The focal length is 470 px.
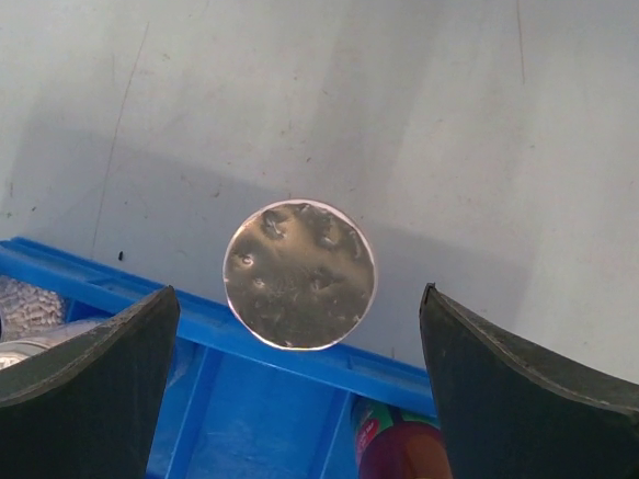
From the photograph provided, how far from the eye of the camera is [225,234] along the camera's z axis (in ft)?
1.055

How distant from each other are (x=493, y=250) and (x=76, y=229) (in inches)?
11.28

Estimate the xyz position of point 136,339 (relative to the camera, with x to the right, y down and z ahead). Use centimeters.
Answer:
(-4.3, 2.4, 10.9)

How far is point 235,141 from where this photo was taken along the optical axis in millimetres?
321

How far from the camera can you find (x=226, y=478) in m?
0.317

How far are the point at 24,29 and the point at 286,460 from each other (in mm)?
351

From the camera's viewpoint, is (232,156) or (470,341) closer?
(470,341)

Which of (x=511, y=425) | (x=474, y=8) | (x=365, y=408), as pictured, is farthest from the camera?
(x=474, y=8)

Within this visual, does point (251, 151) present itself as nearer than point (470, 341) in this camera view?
No

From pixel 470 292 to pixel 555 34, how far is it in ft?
0.584

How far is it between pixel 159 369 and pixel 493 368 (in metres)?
0.086

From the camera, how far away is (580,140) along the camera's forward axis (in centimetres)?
31.6

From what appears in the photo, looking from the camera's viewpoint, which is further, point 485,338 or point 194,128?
point 194,128

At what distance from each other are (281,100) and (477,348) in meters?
0.256

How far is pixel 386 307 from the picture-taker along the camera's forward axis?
31.9 cm

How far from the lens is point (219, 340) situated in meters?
0.236

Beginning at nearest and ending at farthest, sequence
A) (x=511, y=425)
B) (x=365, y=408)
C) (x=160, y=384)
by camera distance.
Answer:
(x=511, y=425), (x=160, y=384), (x=365, y=408)

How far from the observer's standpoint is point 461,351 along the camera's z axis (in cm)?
11.1

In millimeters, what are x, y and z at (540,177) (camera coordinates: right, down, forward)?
(146, -41, 317)

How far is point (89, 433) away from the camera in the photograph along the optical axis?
8.5 cm

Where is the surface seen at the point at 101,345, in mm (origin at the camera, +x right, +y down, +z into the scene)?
(-45, 22, 95)

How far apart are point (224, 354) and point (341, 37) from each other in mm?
227

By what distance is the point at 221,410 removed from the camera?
0.317 meters
